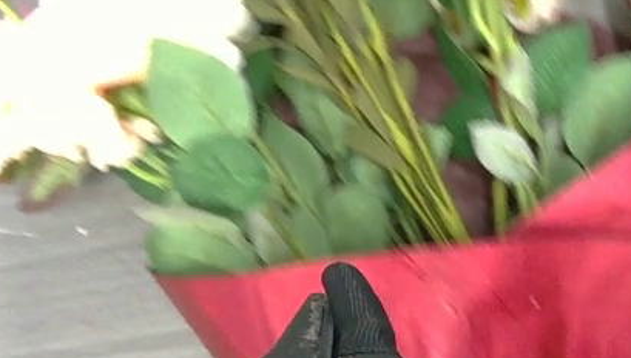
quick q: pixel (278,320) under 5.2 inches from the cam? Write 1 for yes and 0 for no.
0
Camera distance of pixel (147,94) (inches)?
10.0 inches
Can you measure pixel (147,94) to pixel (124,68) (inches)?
0.5 inches
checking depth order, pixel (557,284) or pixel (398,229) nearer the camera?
pixel (557,284)
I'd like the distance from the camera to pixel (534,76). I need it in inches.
10.5 inches
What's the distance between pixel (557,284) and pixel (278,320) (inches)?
3.9 inches
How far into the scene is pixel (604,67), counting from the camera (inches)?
10.9 inches
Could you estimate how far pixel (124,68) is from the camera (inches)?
9.8 inches
